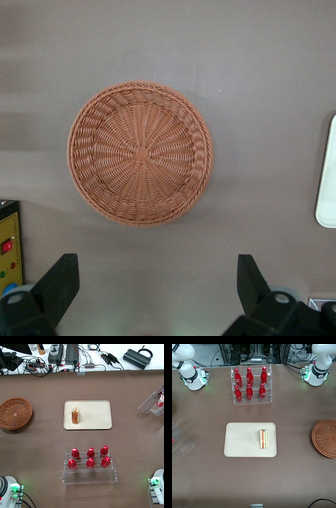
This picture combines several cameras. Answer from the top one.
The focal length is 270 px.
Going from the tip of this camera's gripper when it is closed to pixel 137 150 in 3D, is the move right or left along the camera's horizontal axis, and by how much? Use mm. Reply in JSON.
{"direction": "left", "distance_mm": 60}

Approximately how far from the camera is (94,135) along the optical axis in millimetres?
585

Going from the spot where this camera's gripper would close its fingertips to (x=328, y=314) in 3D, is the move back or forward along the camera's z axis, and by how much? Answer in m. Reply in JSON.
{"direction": "back", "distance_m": 0.072}

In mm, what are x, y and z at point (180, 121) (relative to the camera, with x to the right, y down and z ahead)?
(26, -98, 572)

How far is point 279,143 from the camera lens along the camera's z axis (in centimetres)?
58.2

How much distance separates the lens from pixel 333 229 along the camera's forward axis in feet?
1.993

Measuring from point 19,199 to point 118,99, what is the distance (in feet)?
1.094

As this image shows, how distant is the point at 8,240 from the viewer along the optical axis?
0.599m

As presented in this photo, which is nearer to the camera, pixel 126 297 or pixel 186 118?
pixel 186 118

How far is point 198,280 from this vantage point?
0.648m

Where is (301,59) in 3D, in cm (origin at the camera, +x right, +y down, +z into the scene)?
(27.6, -22.4, 55.0)

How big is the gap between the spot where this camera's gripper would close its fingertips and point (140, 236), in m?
0.489

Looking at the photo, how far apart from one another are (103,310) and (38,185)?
347mm

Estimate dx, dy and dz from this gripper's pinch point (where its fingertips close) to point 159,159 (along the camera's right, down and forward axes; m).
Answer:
(-0.014, -0.073, 0.427)

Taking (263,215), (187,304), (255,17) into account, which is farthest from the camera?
(187,304)

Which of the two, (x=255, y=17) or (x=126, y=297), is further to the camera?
(x=126, y=297)

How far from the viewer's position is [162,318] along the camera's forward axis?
0.670m

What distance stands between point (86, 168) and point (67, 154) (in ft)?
0.212

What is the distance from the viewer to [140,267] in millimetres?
650

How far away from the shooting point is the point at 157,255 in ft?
2.108

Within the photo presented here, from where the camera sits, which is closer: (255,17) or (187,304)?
(255,17)

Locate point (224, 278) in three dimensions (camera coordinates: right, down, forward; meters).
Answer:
(0.136, 0.266, 0.643)

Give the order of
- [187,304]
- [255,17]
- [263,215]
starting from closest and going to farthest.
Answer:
[255,17]
[263,215]
[187,304]

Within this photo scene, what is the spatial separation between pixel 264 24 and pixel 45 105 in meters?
0.489

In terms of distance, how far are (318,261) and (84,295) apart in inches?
22.53

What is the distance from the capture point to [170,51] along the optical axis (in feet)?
1.846

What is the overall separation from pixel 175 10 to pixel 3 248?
0.608m
